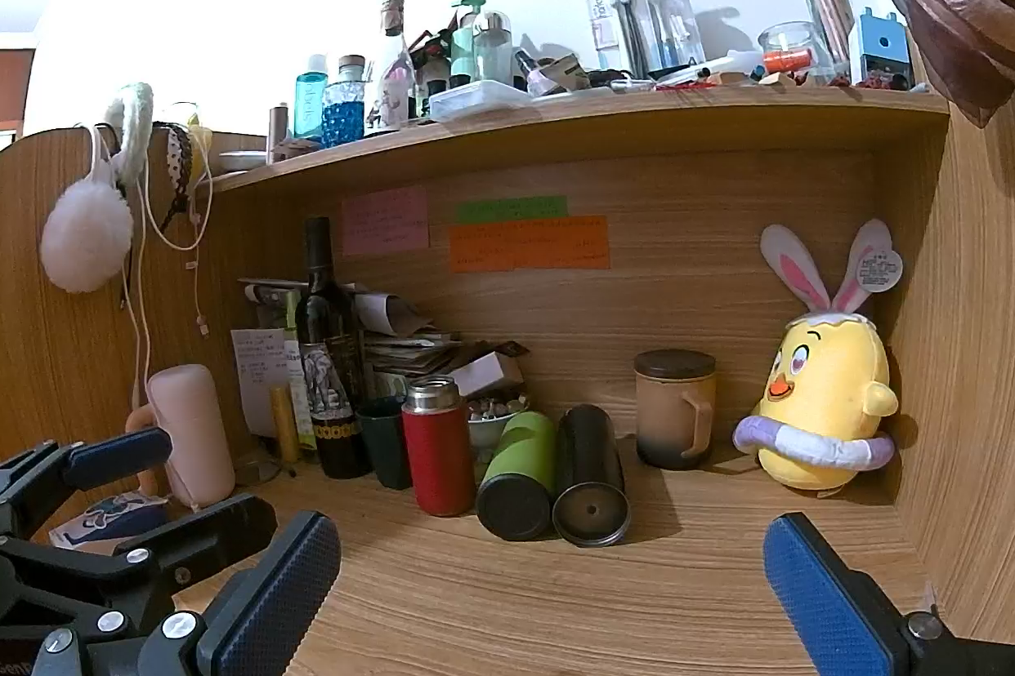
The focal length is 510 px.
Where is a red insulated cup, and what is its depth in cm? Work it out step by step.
Location: (434, 411)
Endpoints: (429, 376), (447, 515)
Span in the image = √((447 - 429)² + (515 - 376)²) = 140 px
Physical span ≈ 13.3 cm
Depth = focal length · physical span / span in the image = 510 · 13.3 / 140 = 48.5 cm
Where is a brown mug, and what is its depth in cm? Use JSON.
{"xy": [674, 382], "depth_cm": 50.1}
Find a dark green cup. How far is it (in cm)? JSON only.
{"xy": [384, 452], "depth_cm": 50.2}
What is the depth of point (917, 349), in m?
0.37
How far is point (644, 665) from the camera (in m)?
0.27
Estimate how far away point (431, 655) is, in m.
0.29
